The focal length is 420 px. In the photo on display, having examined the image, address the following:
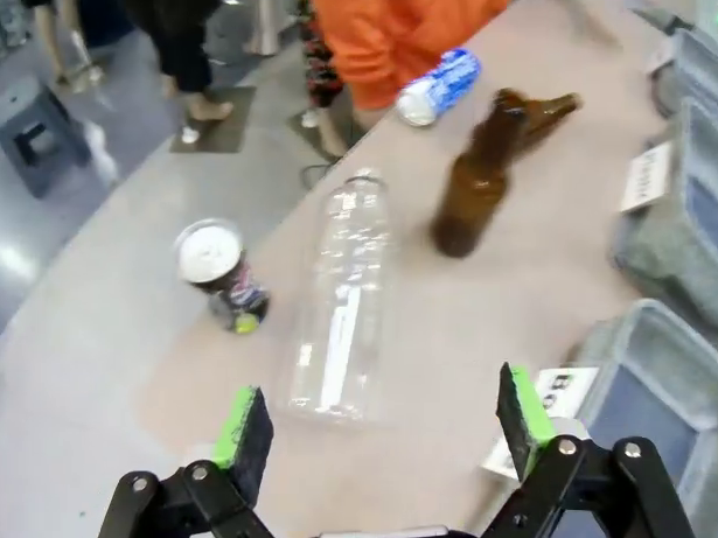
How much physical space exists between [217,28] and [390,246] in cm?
197.8

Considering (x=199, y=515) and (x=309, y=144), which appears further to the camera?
(x=309, y=144)

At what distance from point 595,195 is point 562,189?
5.0cm

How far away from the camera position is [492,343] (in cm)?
38.2

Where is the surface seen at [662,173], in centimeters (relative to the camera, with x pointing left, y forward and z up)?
(-36.1, 40.4, 11.6)

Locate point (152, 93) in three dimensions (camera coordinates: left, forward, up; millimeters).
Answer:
(963, 1694, 819)

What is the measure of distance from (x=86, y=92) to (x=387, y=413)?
2217mm

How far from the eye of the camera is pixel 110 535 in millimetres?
69

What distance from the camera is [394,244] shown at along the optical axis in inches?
16.61

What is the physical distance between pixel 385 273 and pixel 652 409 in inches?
12.63

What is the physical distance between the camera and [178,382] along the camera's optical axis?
35.2 centimetres

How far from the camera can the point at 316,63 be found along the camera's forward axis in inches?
46.21

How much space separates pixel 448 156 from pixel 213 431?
1.258ft

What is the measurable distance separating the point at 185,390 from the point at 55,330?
125.8 cm

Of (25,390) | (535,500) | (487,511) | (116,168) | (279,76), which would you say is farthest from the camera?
(279,76)

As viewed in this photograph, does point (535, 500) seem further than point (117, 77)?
No

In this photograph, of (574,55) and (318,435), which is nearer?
(318,435)

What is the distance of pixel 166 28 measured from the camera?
1.064m

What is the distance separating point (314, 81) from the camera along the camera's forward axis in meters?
1.259

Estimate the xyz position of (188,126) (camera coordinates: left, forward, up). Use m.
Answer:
(0.677, 1.525, 0.567)

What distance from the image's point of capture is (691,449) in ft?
1.084

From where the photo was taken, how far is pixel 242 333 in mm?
375

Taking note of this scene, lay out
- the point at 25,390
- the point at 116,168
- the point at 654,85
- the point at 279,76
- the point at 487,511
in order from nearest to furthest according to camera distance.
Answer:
the point at 487,511, the point at 654,85, the point at 25,390, the point at 116,168, the point at 279,76
